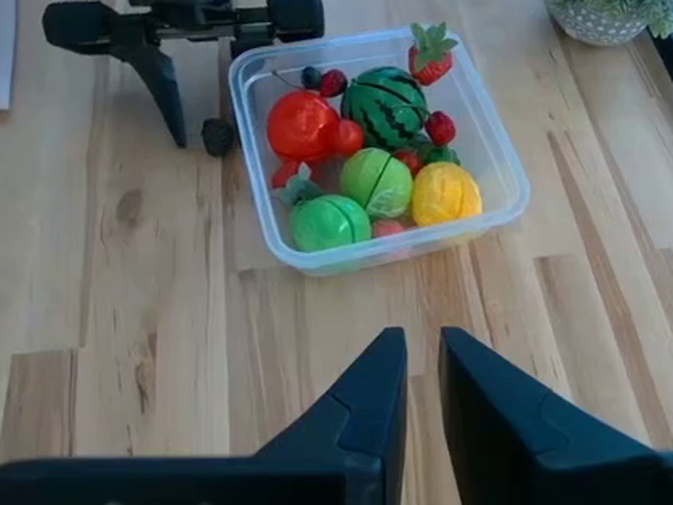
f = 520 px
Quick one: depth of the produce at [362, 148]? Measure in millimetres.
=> 387
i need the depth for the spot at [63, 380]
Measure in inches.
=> 13.7
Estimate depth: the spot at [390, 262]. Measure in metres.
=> 0.393
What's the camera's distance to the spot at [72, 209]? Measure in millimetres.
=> 408
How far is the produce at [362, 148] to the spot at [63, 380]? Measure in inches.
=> 10.2
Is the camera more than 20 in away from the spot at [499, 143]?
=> no
